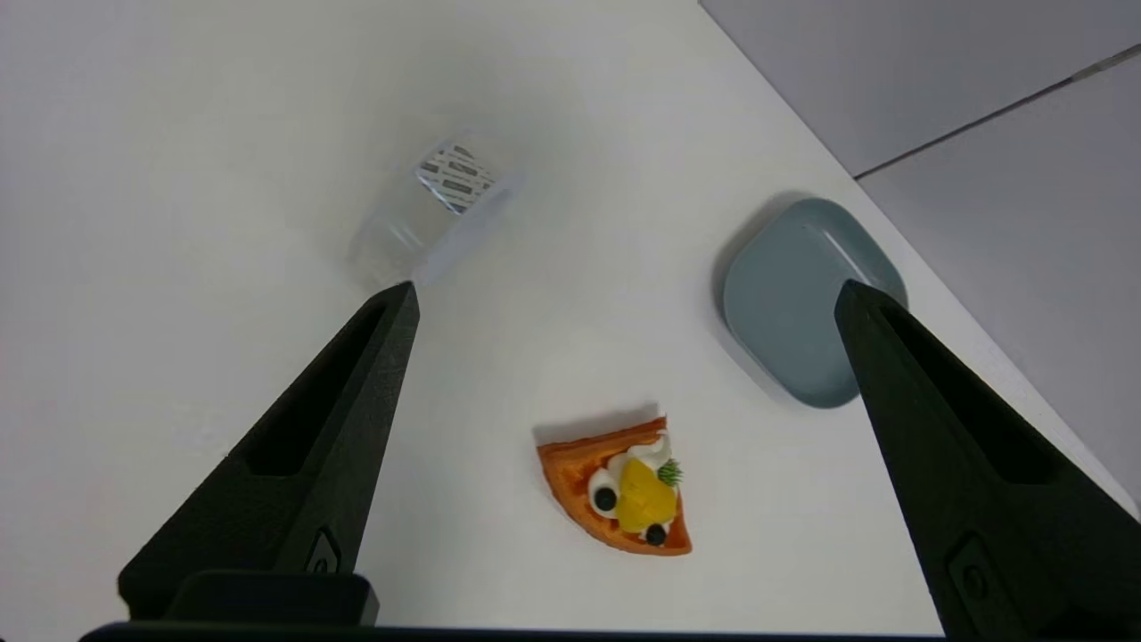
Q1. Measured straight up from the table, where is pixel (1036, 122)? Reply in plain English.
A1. Pixel (1036, 122) is 0.135m above the table.

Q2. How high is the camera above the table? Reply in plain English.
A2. The lens's height over the table is 0.371m.

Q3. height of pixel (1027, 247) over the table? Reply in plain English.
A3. Pixel (1027, 247) is 0.080m above the table.

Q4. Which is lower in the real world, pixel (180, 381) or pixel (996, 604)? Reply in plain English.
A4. Of pixel (180, 381) and pixel (996, 604), pixel (180, 381) is lower.

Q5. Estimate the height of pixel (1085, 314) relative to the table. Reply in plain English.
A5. Pixel (1085, 314) is 0.081m above the table.

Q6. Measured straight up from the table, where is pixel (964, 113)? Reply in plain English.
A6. Pixel (964, 113) is 0.107m above the table.

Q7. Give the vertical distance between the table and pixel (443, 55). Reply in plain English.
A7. Relative to the table, the height of pixel (443, 55) is 0.000m.

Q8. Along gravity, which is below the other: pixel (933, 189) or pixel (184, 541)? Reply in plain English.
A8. Of pixel (933, 189) and pixel (184, 541), pixel (933, 189) is lower.

